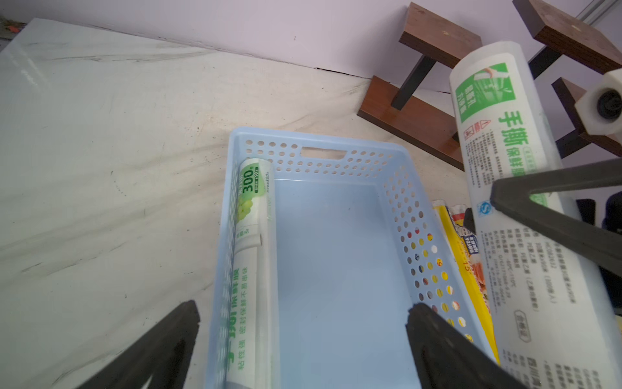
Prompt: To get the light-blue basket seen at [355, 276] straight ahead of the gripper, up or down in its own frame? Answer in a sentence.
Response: In the gripper frame, pointing straight at the light-blue basket seen at [355, 276] requires the gripper to move down.

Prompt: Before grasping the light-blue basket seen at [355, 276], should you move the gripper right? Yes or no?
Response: Yes.

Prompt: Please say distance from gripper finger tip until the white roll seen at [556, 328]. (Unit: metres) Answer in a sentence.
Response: Distance from the claw tips to the white roll seen at [556, 328] is estimated at 0.124 metres.

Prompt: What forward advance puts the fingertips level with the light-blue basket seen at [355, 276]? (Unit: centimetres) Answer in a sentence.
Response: To be level with the light-blue basket seen at [355, 276], the gripper must still advance 15.4 centimetres.

